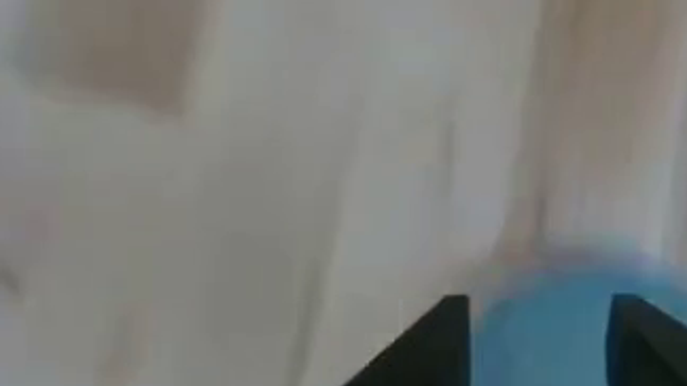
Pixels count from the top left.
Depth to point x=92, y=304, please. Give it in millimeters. Depth: 171 millimeters.
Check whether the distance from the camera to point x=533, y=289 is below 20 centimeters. yes
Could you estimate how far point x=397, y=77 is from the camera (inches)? 6.7 inches.
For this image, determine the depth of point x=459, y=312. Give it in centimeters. Maybe 9.4 centimeters.
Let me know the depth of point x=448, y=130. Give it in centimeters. 16.7 centimeters.
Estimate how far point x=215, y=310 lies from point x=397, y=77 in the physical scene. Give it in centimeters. About 7.1 centimeters apart.
